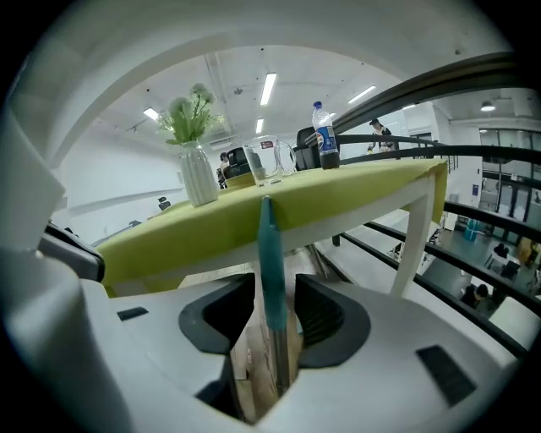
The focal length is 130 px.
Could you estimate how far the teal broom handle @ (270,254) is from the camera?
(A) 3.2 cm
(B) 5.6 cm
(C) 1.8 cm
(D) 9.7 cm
D
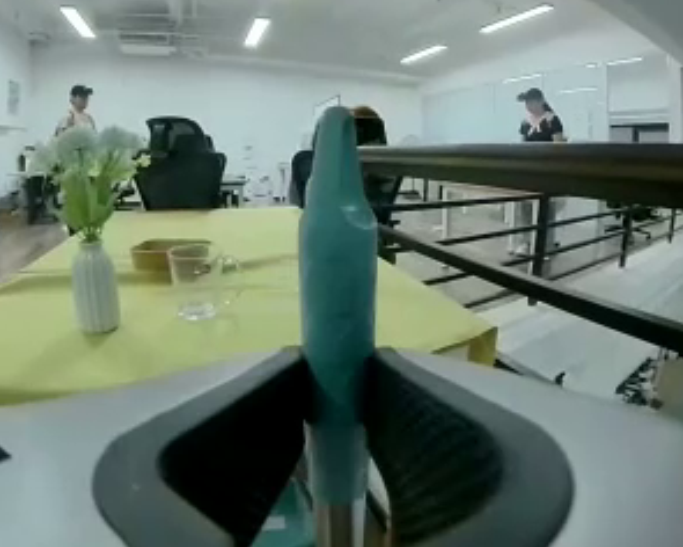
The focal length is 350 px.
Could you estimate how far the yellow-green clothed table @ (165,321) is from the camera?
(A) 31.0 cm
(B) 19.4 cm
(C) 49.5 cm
C
